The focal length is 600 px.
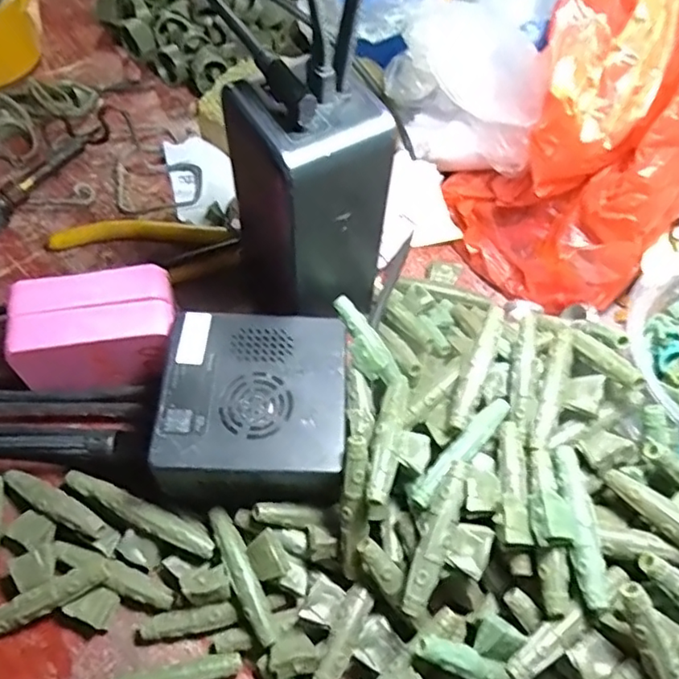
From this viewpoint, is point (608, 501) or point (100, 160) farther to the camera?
point (100, 160)

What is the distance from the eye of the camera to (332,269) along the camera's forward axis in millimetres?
266

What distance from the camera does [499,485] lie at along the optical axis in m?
0.229

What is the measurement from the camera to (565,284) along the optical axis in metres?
0.311

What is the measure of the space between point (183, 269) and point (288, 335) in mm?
98

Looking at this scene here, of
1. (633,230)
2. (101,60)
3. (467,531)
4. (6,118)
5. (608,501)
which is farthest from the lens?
(101,60)

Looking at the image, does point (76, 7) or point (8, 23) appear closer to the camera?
point (8, 23)

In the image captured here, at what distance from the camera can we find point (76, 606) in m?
0.236

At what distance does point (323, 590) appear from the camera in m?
0.236

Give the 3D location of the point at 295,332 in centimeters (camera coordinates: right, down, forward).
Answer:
(-1.9, -0.3, 26.3)

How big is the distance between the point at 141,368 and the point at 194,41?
0.258 meters

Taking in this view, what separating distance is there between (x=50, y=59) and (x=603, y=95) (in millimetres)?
403

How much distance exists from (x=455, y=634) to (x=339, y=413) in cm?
9.2

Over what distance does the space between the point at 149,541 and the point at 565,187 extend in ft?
0.899

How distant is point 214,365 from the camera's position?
0.252 meters

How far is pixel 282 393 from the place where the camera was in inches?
9.70

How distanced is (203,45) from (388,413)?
0.323 m

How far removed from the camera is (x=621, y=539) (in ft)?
0.710

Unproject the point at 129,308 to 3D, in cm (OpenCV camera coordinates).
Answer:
(-9.4, -1.4, 26.8)

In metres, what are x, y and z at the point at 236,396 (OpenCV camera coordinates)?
(-0.042, 0.023, 0.246)

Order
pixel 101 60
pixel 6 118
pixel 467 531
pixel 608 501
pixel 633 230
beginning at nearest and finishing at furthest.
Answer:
pixel 467 531, pixel 608 501, pixel 633 230, pixel 6 118, pixel 101 60

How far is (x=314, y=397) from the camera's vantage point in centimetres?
24.6

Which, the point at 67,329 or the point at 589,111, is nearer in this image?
the point at 589,111
